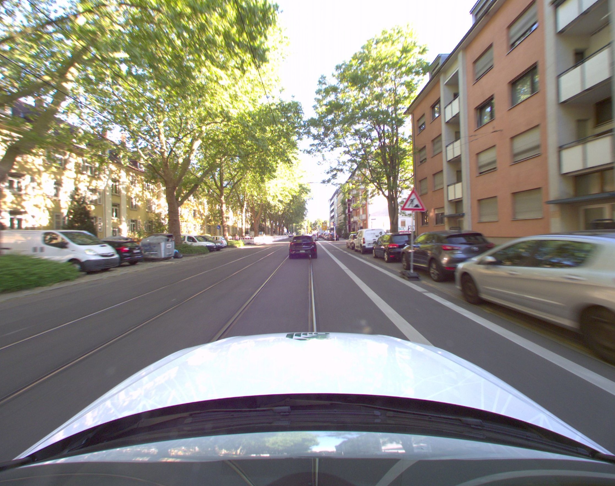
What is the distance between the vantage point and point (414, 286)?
7484mm

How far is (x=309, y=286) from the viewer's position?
7611 millimetres

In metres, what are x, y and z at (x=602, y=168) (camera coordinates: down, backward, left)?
(-2.74, -9.88, -10.91)

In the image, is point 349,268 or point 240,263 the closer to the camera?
point 349,268

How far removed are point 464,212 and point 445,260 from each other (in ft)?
39.7

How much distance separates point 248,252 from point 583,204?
65.6ft

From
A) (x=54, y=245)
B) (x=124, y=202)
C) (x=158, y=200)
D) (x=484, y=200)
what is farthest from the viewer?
(x=158, y=200)

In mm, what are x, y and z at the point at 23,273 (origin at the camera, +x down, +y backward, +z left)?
(906, -8092, 8698)

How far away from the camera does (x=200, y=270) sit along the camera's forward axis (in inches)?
459

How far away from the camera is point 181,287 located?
8031mm

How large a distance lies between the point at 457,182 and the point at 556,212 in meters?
9.06

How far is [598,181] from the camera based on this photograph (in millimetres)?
10113

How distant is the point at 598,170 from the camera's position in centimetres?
1011

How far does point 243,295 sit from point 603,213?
13303mm

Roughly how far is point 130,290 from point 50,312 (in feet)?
7.23

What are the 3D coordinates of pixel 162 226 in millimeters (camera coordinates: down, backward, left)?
(-2245, -35631, 19647)

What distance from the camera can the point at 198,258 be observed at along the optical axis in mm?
19372

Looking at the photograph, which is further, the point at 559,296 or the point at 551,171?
the point at 551,171

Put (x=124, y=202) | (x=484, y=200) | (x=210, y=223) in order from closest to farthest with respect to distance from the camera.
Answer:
(x=484, y=200) → (x=124, y=202) → (x=210, y=223)

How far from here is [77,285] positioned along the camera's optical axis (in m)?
9.43

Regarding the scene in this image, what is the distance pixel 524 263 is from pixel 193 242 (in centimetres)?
2426

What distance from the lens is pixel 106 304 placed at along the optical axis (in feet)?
20.3

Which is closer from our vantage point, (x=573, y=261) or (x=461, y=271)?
(x=573, y=261)
